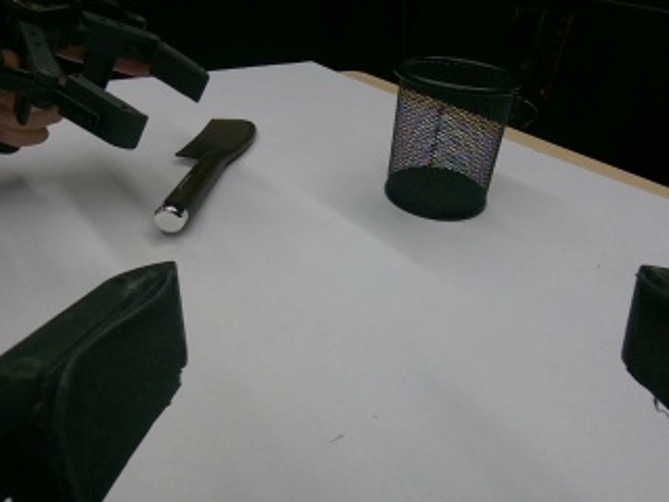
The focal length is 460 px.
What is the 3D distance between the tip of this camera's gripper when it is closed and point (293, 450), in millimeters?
107

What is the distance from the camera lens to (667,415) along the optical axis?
198 mm

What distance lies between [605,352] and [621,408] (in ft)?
0.121

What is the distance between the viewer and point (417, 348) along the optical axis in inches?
9.06

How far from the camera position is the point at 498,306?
0.259 metres

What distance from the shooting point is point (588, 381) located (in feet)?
0.707

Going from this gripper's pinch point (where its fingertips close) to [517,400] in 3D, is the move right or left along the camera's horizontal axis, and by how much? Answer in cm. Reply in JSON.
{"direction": "right", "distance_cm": 6.8}

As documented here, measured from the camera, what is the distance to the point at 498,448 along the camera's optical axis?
184mm

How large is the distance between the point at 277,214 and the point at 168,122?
0.216 meters

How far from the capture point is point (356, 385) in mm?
209

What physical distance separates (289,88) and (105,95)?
369 millimetres

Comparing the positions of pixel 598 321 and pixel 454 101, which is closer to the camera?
pixel 598 321

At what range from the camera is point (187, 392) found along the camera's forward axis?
0.669 ft

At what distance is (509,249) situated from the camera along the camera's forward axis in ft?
1.016

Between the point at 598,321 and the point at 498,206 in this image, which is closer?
the point at 598,321

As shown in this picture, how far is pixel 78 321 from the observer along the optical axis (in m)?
0.064

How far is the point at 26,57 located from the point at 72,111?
38mm

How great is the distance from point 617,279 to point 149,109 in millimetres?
472

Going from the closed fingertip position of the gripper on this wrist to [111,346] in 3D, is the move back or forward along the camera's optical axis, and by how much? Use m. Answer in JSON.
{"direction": "back", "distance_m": 0.048}

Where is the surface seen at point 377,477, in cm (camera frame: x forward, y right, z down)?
(17.4, 1.7, 8.7)

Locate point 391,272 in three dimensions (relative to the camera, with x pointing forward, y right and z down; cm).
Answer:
(28.2, 3.6, 1.4)

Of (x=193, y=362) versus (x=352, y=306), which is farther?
(x=352, y=306)

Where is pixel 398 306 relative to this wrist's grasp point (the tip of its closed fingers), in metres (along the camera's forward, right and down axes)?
(0.144, 0.020, 0.025)

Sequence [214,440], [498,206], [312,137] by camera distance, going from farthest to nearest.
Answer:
[312,137] → [498,206] → [214,440]

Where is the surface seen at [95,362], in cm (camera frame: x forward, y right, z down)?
(6.0, -3.1, 1.4)

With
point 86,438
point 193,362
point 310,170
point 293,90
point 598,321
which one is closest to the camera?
point 86,438

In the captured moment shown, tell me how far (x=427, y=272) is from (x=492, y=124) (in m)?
0.113
